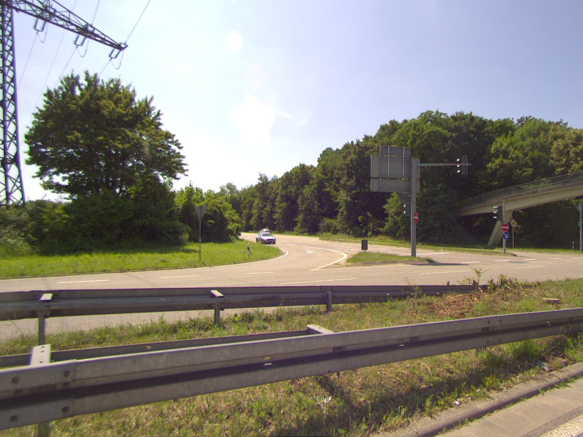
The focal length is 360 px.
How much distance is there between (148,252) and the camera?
19844 mm

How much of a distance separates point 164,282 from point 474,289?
326 inches

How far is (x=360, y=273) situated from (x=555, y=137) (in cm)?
5099

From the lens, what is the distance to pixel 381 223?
61789 mm

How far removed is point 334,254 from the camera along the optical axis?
25.0m

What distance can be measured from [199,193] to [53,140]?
13079mm

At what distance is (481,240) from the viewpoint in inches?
1845

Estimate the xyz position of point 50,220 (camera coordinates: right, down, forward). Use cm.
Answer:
(-1234, 8, 1867)

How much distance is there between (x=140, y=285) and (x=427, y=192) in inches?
1805

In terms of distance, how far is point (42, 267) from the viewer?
13835 mm

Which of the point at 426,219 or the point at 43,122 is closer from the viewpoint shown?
the point at 43,122

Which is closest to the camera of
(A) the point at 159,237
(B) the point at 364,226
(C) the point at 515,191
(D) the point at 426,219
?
(A) the point at 159,237

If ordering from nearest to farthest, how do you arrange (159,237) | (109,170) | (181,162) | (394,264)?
(394,264), (109,170), (159,237), (181,162)

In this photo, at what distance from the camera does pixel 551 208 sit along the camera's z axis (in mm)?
43300

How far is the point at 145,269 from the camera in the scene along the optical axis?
48.6 feet

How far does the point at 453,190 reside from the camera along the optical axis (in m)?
49.5

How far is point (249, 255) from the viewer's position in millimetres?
22221

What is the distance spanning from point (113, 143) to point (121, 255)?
877cm

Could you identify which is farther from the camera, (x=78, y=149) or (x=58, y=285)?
(x=78, y=149)

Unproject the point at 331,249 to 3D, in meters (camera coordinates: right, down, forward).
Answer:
(3.51, 2.59, 31.14)

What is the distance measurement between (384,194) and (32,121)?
164ft

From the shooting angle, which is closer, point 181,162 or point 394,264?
point 394,264

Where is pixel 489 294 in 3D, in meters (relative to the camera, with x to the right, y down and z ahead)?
(3.85, 1.43, 6.87)
